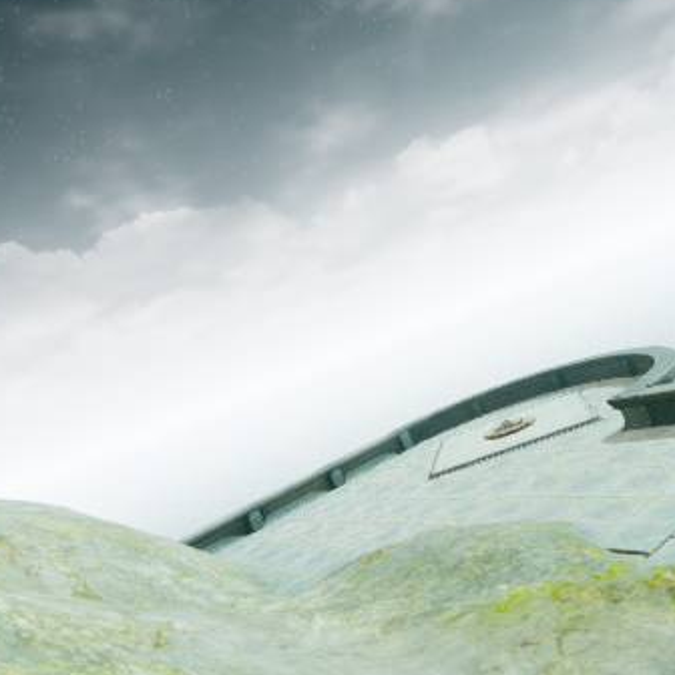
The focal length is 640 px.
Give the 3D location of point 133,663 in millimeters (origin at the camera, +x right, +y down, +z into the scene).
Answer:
(-2529, 3925, 8725)

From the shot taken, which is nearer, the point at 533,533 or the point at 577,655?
the point at 577,655

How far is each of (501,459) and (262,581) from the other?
316 inches

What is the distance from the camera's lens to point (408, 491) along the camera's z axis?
21682 millimetres

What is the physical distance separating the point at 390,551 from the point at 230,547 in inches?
413

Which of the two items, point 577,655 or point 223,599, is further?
point 223,599

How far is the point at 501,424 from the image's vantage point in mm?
23998

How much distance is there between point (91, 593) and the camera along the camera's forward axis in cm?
1411

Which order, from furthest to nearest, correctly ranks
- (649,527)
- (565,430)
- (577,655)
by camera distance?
(565,430) > (649,527) > (577,655)

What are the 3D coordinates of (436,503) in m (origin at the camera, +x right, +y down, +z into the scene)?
(2.75, 4.43, 19.04)

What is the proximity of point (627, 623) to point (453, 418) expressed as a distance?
846 inches

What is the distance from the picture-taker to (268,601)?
16.1m

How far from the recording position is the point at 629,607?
8723 millimetres

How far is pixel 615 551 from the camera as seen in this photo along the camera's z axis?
11.4m

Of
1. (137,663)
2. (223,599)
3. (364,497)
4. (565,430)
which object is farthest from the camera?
(364,497)

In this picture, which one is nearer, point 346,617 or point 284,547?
point 346,617

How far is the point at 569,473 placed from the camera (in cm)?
1689

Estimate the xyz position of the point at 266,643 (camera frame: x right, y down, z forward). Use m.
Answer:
(-1.07, 4.43, 10.49)

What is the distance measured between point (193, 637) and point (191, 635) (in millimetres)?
76

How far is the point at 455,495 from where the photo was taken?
19093mm

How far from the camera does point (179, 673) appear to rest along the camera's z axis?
8.89 m

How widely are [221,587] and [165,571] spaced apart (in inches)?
54.9

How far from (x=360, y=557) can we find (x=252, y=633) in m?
6.24
